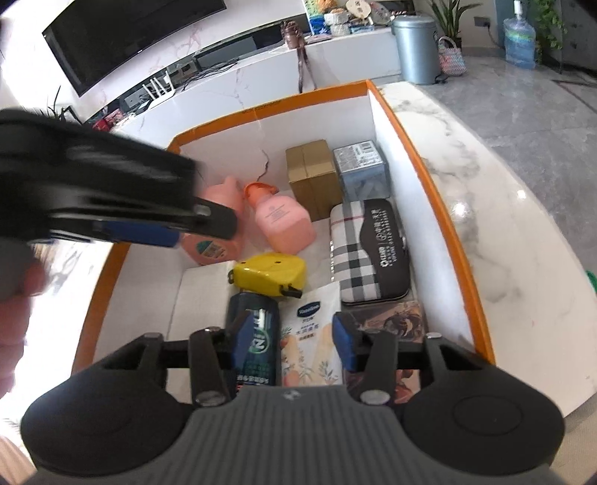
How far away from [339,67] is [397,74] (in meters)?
0.36

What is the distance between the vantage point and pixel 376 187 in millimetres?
242

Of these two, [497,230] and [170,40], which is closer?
[497,230]

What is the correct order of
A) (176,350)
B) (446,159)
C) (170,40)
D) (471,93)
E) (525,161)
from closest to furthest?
1. (176,350)
2. (446,159)
3. (525,161)
4. (471,93)
5. (170,40)

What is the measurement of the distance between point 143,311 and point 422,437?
214 mm

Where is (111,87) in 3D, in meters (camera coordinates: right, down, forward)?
(-1.287, -1.147, 1.391)

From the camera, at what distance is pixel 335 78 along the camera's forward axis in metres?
1.40

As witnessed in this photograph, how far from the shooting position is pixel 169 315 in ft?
0.75

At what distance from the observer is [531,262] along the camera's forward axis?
0.18 metres

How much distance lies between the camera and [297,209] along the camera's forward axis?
0.24 meters

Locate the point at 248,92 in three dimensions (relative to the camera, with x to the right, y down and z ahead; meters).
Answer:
(-0.268, -0.923, 1.427)

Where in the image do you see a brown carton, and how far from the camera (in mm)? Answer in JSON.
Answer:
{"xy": [312, 175], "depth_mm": 230}

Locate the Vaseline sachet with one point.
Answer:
(312,336)

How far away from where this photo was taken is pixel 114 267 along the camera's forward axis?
0.18 meters

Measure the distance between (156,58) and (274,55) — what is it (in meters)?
0.80

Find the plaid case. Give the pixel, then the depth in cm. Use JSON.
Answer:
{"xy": [368, 250], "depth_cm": 21.4}

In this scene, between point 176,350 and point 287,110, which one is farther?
point 287,110

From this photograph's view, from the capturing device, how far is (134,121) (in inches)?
56.46

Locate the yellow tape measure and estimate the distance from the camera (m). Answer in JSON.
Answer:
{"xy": [269, 274], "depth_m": 0.215}

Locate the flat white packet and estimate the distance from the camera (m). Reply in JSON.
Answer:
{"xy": [203, 295], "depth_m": 0.228}

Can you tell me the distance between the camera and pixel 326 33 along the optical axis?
1.30 metres

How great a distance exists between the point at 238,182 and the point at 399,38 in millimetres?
1476

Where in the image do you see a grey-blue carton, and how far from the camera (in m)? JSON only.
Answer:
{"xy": [360, 170], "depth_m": 0.230}
